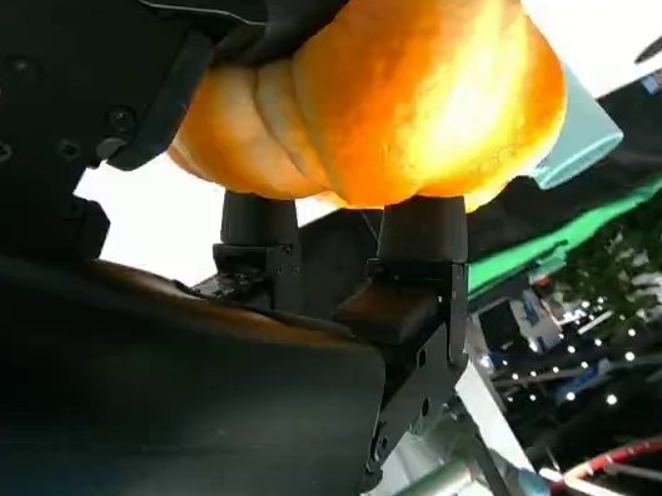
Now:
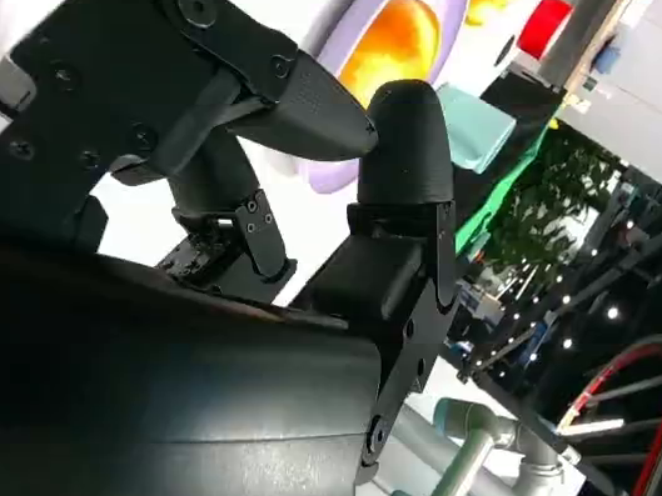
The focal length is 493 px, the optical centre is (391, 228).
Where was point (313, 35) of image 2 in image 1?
out of view
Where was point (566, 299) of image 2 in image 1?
[629, 355]
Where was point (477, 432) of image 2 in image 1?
[457, 462]
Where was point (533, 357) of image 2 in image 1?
[570, 397]
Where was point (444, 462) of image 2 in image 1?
[419, 471]
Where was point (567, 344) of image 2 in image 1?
[611, 400]
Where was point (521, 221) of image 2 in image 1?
[613, 260]
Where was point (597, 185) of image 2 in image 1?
out of view
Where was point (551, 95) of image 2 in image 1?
out of view
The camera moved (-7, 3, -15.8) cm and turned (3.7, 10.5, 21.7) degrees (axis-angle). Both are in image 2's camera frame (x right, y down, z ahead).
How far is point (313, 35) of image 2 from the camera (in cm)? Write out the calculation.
Same point in image 1: out of view, so can't triangulate
Depth ≈ 27.6 cm
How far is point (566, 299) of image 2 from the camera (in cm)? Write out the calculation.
Same point in image 1: (629, 355)
Lens distortion: small
Without the rotation = (629, 355) rotated by (-3.7, -10.5, -21.7) degrees = (563, 303)
Disparity in y = 303 - 299 = 4 px, too small to triangulate
Depth ≈ 539.2 cm
